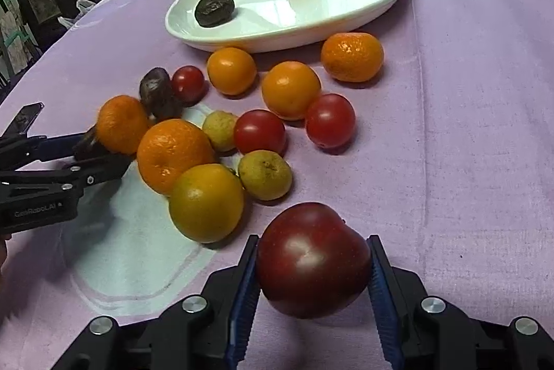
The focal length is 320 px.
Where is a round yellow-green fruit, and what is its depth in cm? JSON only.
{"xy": [207, 197], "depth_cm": 14.2}
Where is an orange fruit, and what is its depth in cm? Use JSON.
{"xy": [175, 145], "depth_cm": 16.1}
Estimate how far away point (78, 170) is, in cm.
16.2
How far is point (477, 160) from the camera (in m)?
0.163
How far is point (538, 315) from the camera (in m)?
0.106
